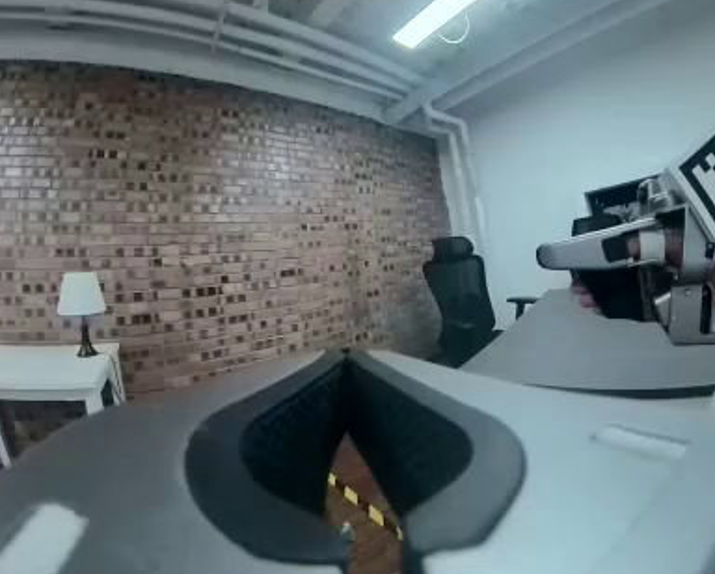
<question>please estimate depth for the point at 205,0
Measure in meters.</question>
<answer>Roughly 0.853 m.</answer>
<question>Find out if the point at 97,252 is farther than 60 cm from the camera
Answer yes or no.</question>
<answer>Yes.</answer>
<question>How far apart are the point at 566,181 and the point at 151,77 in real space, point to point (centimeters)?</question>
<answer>Roughly 323.8 cm.</answer>
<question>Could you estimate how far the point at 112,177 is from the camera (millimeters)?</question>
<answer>Roughly 1114 mm.</answer>
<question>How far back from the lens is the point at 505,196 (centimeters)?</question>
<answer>Roughly 240.0 cm.</answer>
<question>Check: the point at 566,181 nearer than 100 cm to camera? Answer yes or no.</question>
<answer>No.</answer>
